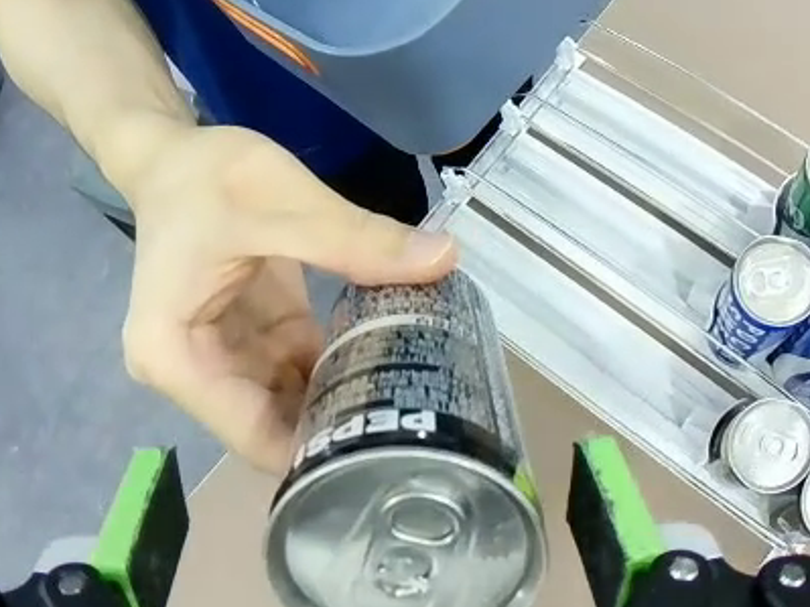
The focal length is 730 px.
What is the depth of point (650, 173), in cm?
53.4
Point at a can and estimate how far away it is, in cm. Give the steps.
Pixel: (405, 547)
Opposite edges: (281, 487), (522, 455)
Span in pixels = √((522 − 281)² + (487 − 455)²) = 243 px
Real span ≈ 4.1 cm
Depth = focal length × real span ÷ span in pixels = 730 × 4.1 ÷ 243 = 12.3 cm
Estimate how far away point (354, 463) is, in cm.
11.2
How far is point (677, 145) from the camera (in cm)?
53.6
